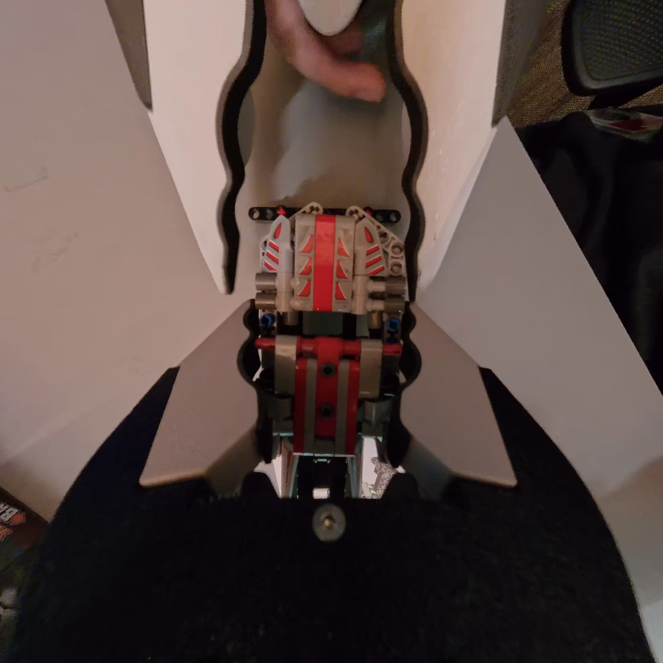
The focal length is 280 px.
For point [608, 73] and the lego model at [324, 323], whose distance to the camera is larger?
point [608, 73]
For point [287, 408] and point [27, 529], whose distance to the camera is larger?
point [27, 529]
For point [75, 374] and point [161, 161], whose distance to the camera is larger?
point [75, 374]
